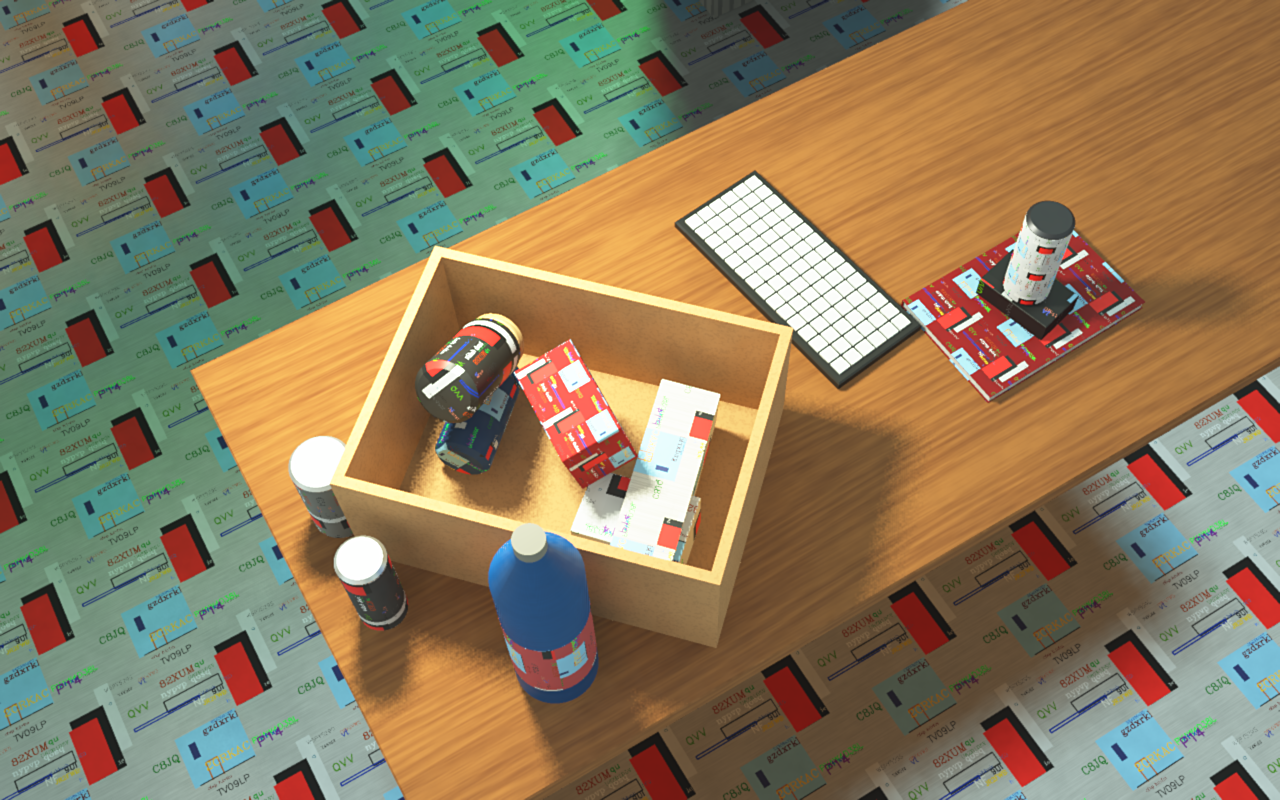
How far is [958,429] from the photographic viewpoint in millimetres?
1614

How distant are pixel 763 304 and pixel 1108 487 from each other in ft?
3.194

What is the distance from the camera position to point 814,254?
1.720m

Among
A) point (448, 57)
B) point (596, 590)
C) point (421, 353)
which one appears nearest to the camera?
point (596, 590)

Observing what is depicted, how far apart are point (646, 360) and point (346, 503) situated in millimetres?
378

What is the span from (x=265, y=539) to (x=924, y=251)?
123.2cm

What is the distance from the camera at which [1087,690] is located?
7.236 feet

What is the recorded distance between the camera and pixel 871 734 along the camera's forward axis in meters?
2.180

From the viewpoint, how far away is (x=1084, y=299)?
1.682m

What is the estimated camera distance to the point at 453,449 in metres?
1.548

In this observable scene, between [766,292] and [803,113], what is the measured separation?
0.299 m

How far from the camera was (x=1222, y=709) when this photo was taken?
86.02 inches

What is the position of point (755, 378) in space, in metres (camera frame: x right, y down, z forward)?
(0.128, -0.024, 1.573)

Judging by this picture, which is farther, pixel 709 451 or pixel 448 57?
pixel 448 57

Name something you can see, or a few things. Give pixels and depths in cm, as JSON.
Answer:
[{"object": "can", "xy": [1038, 252], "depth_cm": 155.5}, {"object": "keyboard", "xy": [797, 278], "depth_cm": 170.7}]

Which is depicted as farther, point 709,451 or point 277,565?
point 277,565

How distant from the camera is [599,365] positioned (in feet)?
5.408

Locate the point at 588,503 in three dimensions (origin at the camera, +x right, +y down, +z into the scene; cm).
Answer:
(-5.5, 11.0, 150.7)
